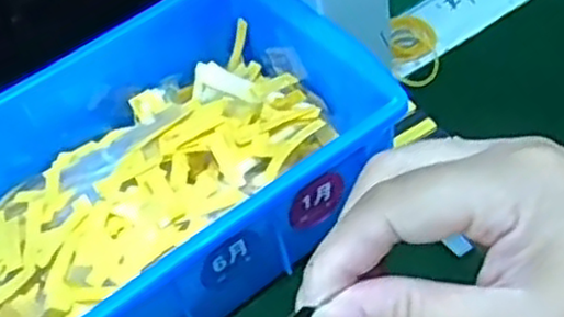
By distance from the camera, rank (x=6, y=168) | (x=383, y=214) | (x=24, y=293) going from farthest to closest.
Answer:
(x=6, y=168), (x=24, y=293), (x=383, y=214)

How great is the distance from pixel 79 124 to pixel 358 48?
14.5cm

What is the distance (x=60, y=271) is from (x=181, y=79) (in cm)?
12.1

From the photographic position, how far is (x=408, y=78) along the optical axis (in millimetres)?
426

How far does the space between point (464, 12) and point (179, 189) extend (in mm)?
207

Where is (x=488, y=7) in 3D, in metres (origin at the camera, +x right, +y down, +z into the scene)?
(0.121, -0.088, 0.455)

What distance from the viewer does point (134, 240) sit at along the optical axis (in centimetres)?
34.2

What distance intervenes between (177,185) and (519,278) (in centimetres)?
19.4

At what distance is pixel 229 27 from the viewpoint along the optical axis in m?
0.414

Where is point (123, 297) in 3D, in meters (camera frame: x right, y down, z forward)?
(-0.057, 0.051, 0.295)

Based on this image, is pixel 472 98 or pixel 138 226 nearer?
pixel 138 226

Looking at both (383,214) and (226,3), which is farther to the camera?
(226,3)

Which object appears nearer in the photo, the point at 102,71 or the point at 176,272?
the point at 176,272

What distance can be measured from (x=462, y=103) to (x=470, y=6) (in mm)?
83

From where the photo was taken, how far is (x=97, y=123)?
15.83 inches

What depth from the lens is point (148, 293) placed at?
30.0cm

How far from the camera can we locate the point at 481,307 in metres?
0.198

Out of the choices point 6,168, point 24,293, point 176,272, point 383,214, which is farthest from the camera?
point 6,168

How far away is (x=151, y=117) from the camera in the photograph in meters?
0.395

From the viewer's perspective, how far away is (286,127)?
1.210 ft

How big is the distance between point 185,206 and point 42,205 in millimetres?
63

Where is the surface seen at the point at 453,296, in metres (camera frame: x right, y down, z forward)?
(0.044, 0.036, 0.202)

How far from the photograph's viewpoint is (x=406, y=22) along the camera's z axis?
1.489 ft
